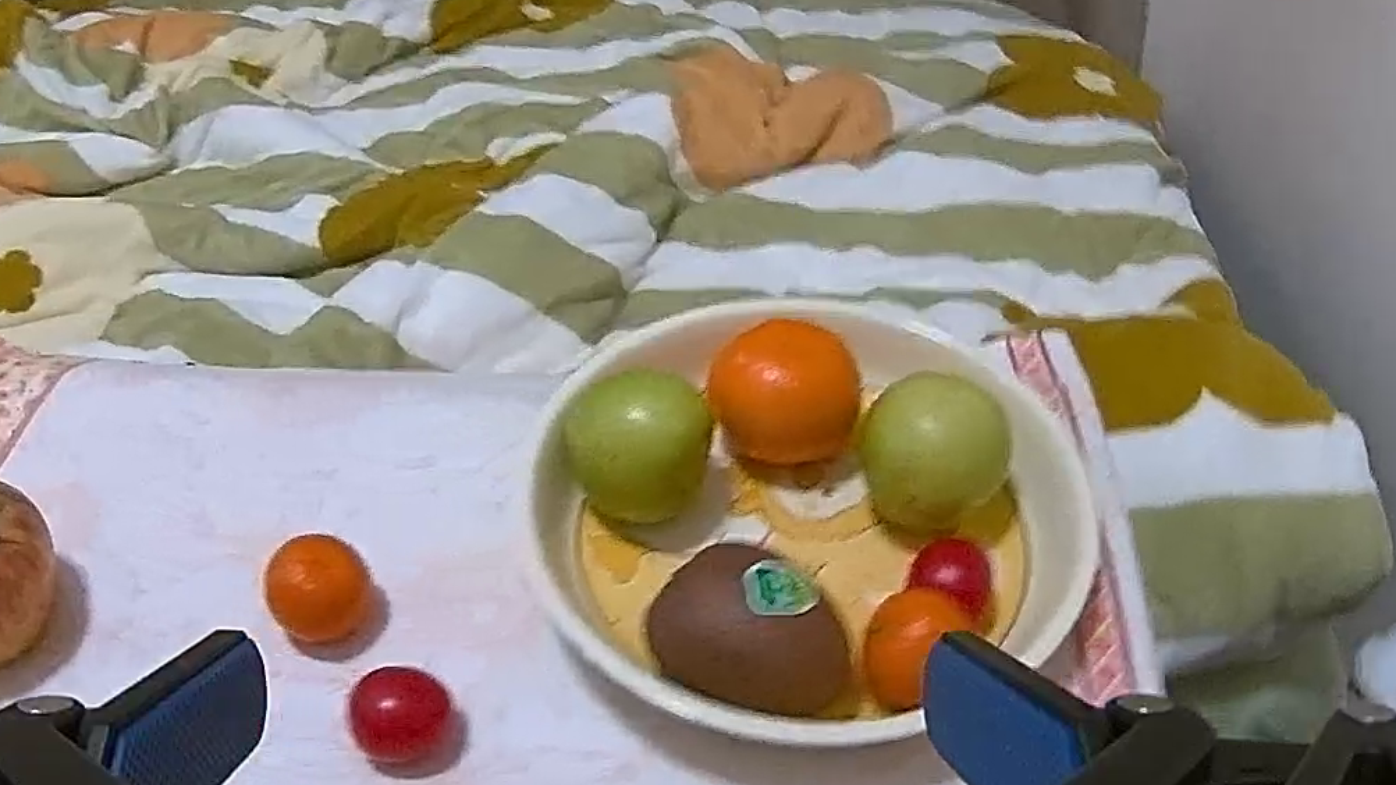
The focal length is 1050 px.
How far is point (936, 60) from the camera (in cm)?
99.9
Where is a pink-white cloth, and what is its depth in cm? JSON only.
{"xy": [240, 446], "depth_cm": 42.5}
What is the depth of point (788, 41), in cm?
112.3
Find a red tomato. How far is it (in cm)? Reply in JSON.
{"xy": [402, 717], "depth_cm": 30.0}
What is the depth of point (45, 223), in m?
0.863
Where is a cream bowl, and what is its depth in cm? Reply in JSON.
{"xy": [1061, 578], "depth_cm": 31.3}
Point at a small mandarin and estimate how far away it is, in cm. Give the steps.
Position in the image: (319, 588)
Edges: (317, 535), (317, 645)
Size in pixels = 645 - 535 = 110 px
Physical size ≈ 3.7 cm
Distance from the camera = focal length × physical size / size in pixels = 1050 × 3.7 / 110 = 35.3 cm
